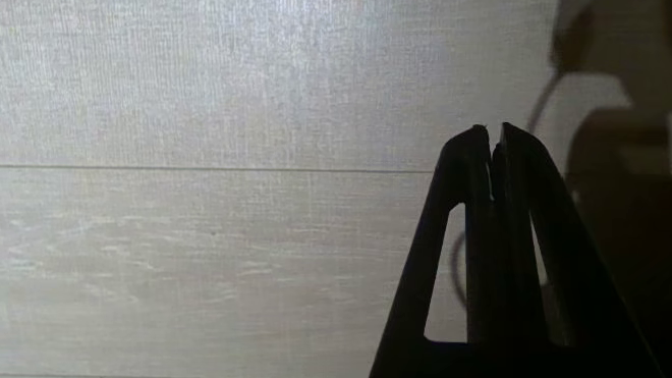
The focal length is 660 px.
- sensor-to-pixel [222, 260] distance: 57.0 centimetres.
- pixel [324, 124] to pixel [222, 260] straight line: 14.7 centimetres.
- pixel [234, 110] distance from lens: 52.3 centimetres.
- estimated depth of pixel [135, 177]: 55.5 centimetres.
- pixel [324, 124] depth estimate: 51.5 centimetres.
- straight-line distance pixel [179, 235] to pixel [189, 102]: 11.3 centimetres.
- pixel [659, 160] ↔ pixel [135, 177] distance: 41.1 centimetres.
